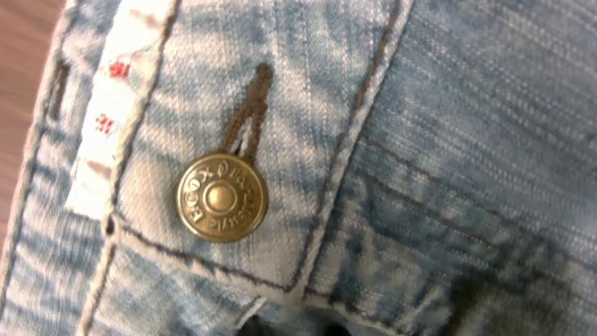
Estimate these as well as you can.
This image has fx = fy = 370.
From the image, the width of the brass button is estimated at 0.8 in.
